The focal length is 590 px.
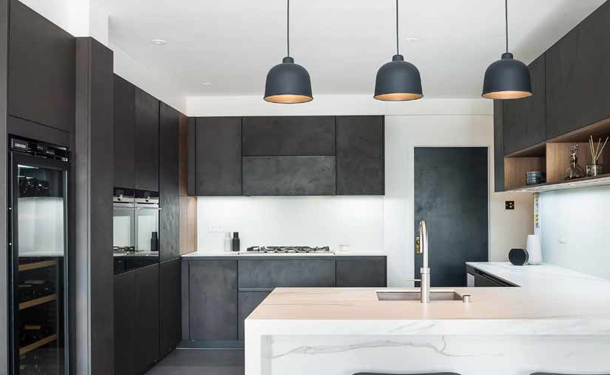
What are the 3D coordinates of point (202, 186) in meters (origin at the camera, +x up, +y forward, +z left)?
(0.01, 6.07, 1.06)

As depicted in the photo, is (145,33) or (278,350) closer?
(278,350)

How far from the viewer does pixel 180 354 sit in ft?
18.2

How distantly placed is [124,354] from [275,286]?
1.88 m

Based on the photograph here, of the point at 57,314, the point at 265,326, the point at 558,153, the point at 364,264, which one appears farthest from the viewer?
the point at 364,264

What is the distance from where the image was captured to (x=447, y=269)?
6483mm

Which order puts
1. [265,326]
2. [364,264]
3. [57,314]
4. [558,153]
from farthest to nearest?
[364,264], [558,153], [57,314], [265,326]

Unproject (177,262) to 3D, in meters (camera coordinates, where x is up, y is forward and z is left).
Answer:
(-0.73, 5.61, 1.24)

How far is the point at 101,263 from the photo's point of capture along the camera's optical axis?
130 inches

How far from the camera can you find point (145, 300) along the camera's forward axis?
4657mm

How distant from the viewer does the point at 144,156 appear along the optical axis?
15.1 feet

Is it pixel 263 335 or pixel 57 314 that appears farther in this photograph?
pixel 57 314

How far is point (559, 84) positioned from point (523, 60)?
136 cm

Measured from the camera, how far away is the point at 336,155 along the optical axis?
239 inches

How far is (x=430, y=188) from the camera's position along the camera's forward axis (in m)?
6.48

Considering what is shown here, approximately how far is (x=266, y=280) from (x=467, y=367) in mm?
3359

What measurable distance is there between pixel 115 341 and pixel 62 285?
117 cm

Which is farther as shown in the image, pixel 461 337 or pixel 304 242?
pixel 304 242

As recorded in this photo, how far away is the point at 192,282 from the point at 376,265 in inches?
72.1

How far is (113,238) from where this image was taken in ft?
12.6

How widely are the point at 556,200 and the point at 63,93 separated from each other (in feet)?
13.1

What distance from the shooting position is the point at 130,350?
4.34 meters

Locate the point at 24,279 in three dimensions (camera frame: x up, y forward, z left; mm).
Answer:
(-432, 2681, 1314)
